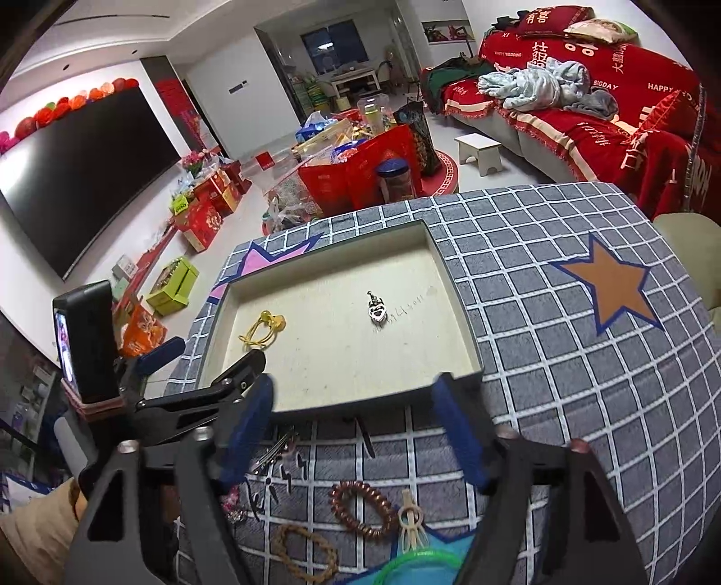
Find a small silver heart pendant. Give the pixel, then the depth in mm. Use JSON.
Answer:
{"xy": [376, 311], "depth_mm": 292}

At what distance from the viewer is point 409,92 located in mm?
3485

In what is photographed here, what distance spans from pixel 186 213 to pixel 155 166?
0.743 m

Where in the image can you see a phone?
[83, 342]

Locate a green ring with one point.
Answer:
(419, 569)

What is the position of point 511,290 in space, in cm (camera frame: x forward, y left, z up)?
(25.7, -16.7, 1.8)

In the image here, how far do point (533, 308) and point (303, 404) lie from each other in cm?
24.7

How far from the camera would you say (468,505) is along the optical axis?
0.153m

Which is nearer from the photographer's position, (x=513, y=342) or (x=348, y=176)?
(x=513, y=342)

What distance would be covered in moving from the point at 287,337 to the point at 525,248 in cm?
30.6

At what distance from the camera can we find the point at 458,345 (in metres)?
0.240

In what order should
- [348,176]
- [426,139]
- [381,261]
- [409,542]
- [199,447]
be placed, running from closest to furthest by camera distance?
[199,447], [409,542], [381,261], [348,176], [426,139]

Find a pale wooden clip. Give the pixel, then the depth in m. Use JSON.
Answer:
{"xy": [410, 522], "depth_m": 0.156}

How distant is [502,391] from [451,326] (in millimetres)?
82

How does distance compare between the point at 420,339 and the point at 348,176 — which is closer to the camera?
the point at 420,339

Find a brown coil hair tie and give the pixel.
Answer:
(363, 511)

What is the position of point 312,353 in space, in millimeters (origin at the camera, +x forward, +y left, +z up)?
(289, 42, -49)

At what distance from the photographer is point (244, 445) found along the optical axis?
7.8cm

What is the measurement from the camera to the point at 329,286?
0.347 metres

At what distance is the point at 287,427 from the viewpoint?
24.4 cm

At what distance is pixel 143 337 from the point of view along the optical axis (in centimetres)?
126.1

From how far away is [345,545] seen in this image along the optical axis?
0.159 meters

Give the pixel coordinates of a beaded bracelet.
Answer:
(307,551)
